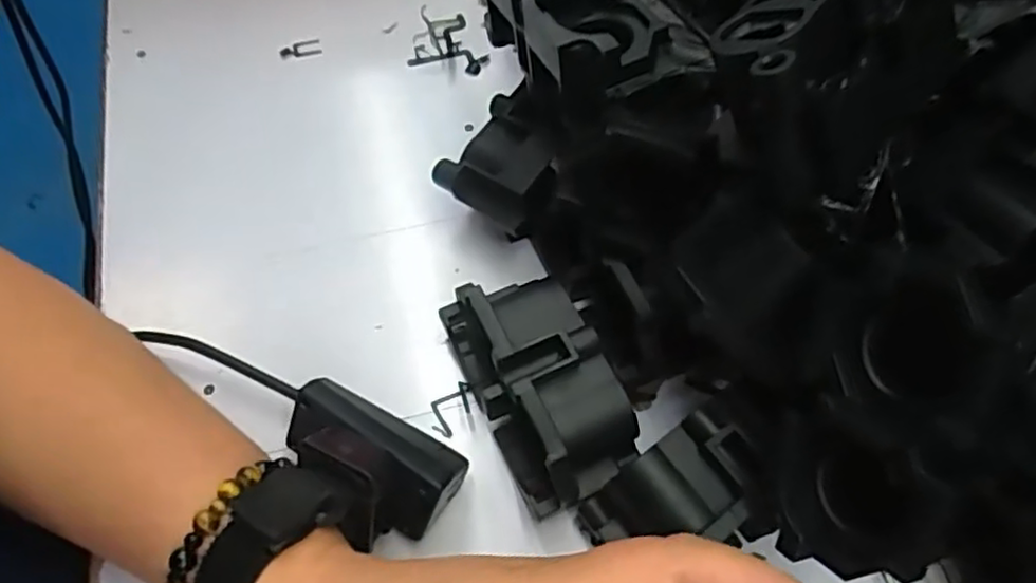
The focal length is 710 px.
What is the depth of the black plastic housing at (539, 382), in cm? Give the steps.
Edges: (470, 283), (576, 503)
Actual span ≈ 10.1 cm
Span in the image = sqrt((576 - 470)^2 + (503 - 283)^2) = 244 px
Depth = focal length * actual span / span in the image = 710 * 10.1 / 244 = 29.4 cm
